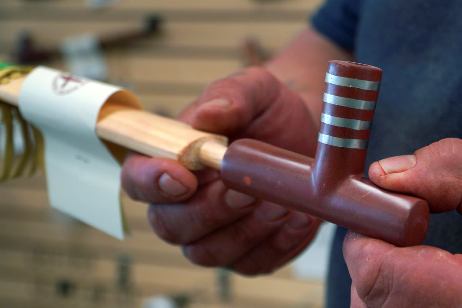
Prompt: how wide the striped pipe bowl is? Answer in a sentence.
Response: The physical width of the striped pipe bowl comes out to 2.5 cm.

Prompt: So how far away from us is the white paper wrap in this picture? Answer in a sentence.
Response: The white paper wrap has a depth from the camera of 47.5 cm.

Prompt: Tell me which of the red pipestone pipe at (331,166) and the blurred tool at (103,41) sits nearer to the lens. Answer in a sentence.
Response: Of the red pipestone pipe at (331,166) and the blurred tool at (103,41), the lower depth value goes to the red pipestone pipe.

